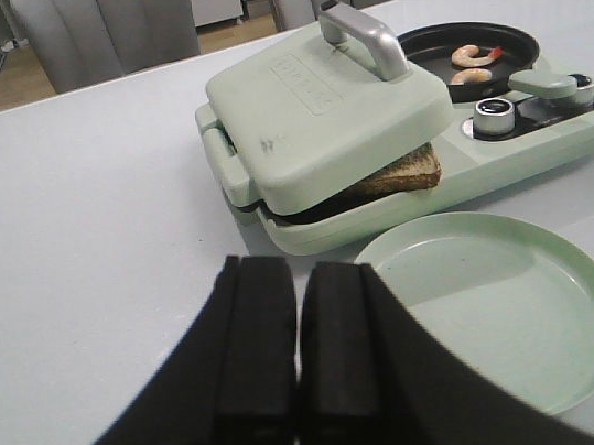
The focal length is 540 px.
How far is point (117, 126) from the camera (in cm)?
73.9
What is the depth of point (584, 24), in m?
0.773
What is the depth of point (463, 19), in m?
0.863
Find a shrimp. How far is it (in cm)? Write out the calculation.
Position in the image: (471, 75)
Opposite edges: (451, 78), (490, 72)
Span in the image = √((490 − 451)² + (78 − 72)²) = 39 px
True span ≈ 3.9 cm
Distance from the camera = focal length × true span ÷ span in the image = 540 × 3.9 ÷ 39 = 54.0 cm
